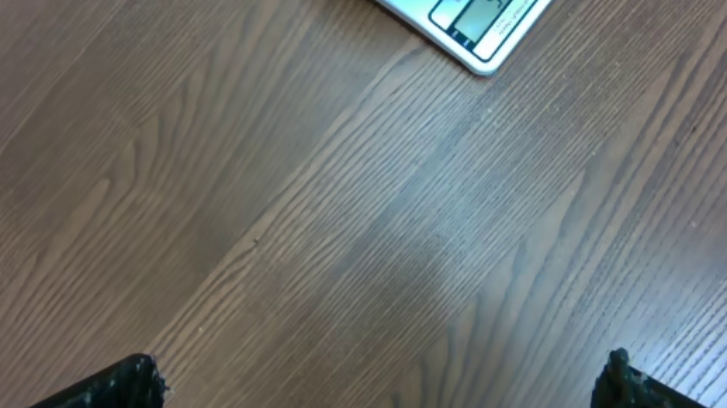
forward end effector travel left to the scale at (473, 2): 0.292 m
lateral correction for the scale: right
